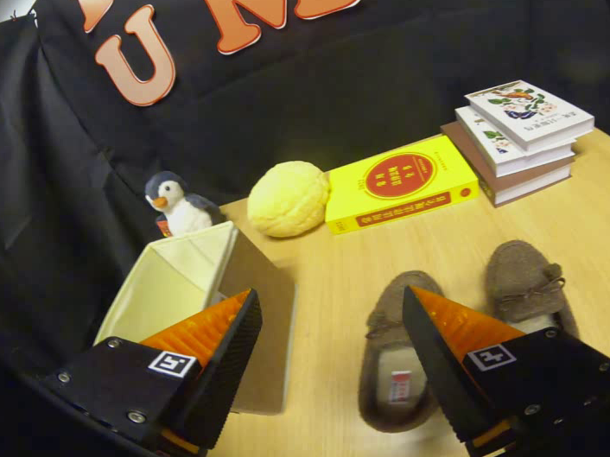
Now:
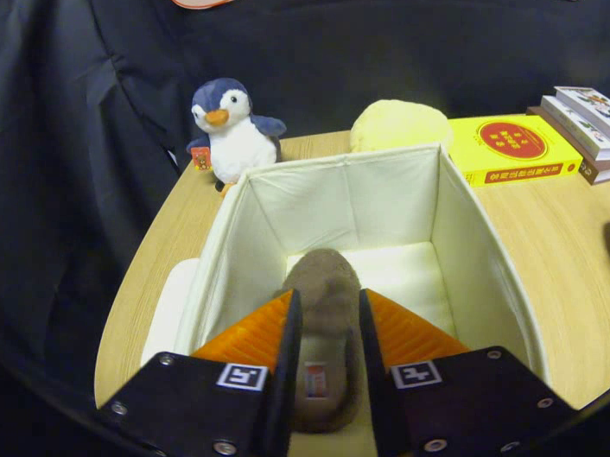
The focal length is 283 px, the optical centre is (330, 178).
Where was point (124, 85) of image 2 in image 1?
[118, 170]
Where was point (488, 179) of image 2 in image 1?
[361, 223]
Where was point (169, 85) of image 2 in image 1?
[153, 164]
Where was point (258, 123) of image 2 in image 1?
[190, 201]
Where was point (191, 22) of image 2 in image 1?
[147, 114]
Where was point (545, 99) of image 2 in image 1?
[457, 112]
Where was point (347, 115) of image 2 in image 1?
hidden
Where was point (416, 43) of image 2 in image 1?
[313, 97]
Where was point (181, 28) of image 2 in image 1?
[143, 119]
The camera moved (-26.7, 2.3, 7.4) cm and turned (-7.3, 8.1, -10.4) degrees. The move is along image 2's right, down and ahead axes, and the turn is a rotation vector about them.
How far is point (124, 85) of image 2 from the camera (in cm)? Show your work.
Same point in image 1: (118, 170)
Lens distortion: too large to triangulate
Depth by eye ≈ 61.5 cm
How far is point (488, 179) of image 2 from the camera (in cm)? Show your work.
Same point in image 1: (361, 223)
Lens distortion: too large to triangulate
Depth by eye ≈ 39.3 cm
